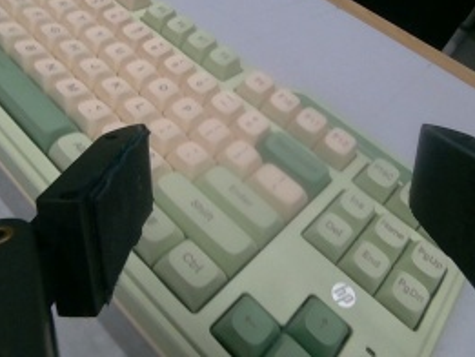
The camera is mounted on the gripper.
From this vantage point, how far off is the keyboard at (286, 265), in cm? 16.0
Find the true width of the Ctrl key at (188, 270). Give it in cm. 2.1
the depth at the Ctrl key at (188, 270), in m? 0.142
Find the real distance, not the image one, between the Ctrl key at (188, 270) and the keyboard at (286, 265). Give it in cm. 4.1
